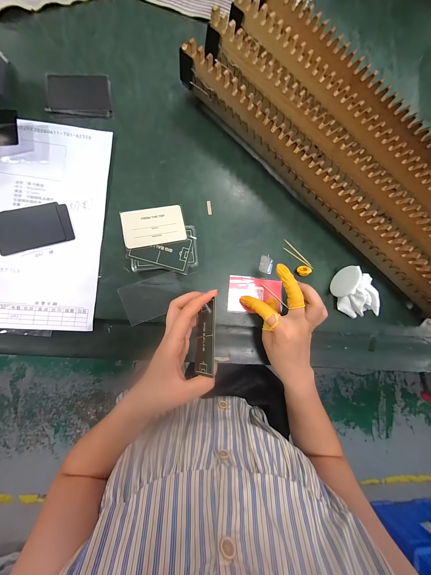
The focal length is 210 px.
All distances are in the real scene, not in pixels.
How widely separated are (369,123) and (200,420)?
0.48 m

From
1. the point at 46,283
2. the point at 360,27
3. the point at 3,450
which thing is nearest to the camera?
the point at 46,283

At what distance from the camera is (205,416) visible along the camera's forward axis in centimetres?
29.4

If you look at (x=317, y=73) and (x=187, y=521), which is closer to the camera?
(x=187, y=521)

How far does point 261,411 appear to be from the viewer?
1.259 ft

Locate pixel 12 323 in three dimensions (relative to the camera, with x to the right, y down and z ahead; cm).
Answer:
(-26.7, 4.7, 27.8)

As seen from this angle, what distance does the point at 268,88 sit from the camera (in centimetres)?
30.2

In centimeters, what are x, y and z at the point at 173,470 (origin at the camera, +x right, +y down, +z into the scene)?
(-4.5, 19.7, 22.7)

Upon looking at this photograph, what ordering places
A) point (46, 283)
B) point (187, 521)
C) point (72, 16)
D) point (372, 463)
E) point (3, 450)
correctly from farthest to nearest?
point (372, 463), point (3, 450), point (72, 16), point (46, 283), point (187, 521)

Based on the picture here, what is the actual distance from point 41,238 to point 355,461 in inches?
64.40

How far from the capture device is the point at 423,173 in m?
0.31

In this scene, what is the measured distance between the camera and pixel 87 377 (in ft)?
3.25

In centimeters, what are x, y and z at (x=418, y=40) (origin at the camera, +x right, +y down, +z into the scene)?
(39.2, -47.6, 40.8)

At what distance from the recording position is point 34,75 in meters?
0.31

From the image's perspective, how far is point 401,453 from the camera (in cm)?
117.2

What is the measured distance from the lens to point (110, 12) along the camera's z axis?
1.103 feet

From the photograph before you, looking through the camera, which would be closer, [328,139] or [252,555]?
[252,555]

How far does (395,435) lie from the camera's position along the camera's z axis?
3.871ft

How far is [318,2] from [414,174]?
0.35m

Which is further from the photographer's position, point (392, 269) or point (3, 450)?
point (3, 450)

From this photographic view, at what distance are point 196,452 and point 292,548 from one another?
0.373ft

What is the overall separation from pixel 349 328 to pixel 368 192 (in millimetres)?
218

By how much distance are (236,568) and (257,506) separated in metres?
0.05
